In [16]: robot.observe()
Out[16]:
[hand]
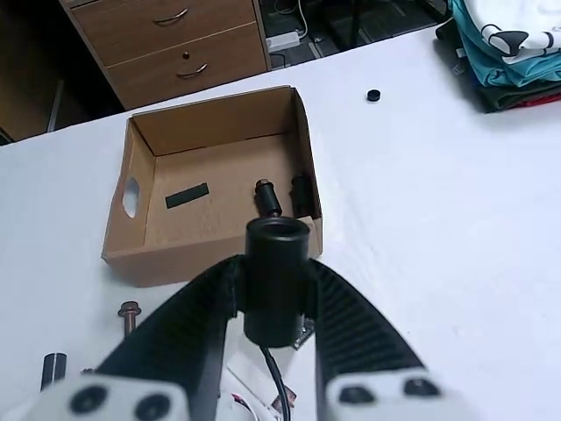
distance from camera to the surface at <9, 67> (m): 1.303
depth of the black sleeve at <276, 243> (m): 0.120
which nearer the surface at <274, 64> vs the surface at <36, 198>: surface at <36, 198>
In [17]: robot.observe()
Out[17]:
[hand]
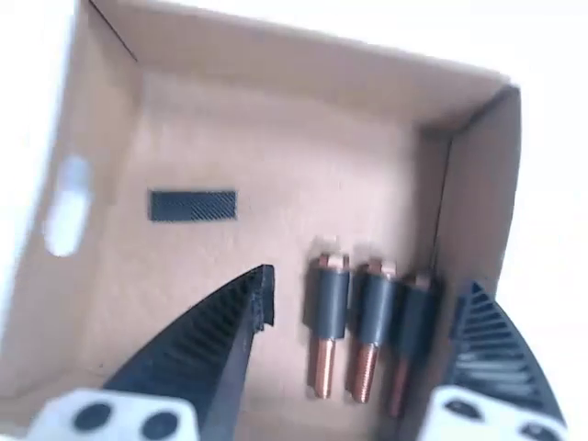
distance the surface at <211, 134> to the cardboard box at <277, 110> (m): 0.042
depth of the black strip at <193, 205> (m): 0.244
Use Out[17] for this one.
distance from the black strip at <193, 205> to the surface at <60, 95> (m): 0.086
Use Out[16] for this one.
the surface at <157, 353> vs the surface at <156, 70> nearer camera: surface at <157, 353>
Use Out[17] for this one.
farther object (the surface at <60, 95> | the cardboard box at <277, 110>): cardboard box at <277, 110>
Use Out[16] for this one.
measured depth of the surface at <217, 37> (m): 1.461
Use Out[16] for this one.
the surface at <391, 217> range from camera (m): 0.406
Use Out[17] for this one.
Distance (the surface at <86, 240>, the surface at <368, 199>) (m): 0.160
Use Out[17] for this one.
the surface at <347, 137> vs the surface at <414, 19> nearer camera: surface at <414, 19>
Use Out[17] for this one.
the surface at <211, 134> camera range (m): 0.249
